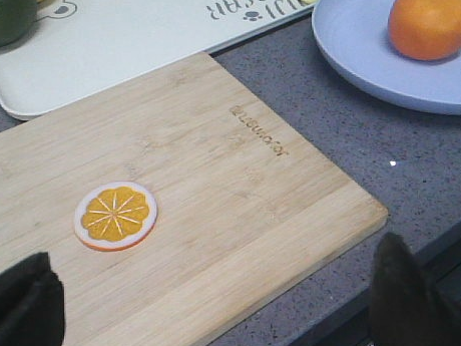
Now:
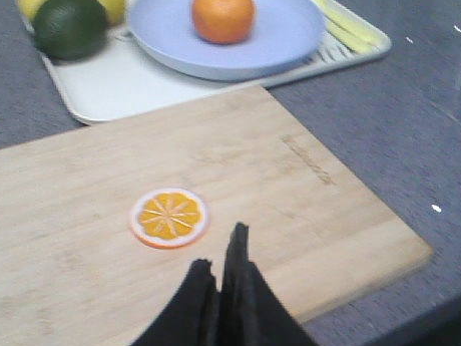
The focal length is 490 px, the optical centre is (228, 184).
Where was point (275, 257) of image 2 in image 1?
[229, 242]
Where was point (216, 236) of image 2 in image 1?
[168, 228]
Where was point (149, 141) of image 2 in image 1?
[90, 132]
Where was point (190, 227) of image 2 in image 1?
[139, 223]
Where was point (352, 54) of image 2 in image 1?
[301, 5]
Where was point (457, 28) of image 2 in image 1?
out of view
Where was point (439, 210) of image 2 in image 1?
[396, 165]
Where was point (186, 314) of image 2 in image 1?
on the gripper
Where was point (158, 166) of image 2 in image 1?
[101, 159]
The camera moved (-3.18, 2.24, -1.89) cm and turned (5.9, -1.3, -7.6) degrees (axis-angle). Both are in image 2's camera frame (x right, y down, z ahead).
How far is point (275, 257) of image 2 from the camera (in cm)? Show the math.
In image 1: (229, 242)
Lens distortion: small
Without the rotation = (229, 242) rotated by (-5.9, 1.3, 7.6) degrees = (229, 294)
Shift in x = 229 - 275 = -46 px
Pixels from centre = 229 - 228 = 1 px
Depth = (focal length * move right - pixels from centre * move ahead) / shift = (490 * (-3.18) - 1 * (-1.89)) / (-46) = (-1558.2 - (-1.89)) / (-46) = -1556.31 / (-46) = 33.8 cm
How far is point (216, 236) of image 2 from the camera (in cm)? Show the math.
In image 1: (168, 228)
Lens distortion: small
Without the rotation = (168, 228) rotated by (-5.9, 1.3, 7.6) degrees = (170, 271)
Shift in x = 170 - 216 = -46 px
Pixels from centre = 170 - 228 = -58 px
Depth = (focal length * move right - pixels from centre * move ahead) / shift = (490 * (-3.18) - (-58) * (-1.89)) / (-46) = (-1558.2 - 109.62) / (-46) = -1667.82 / (-46) = 36.3 cm
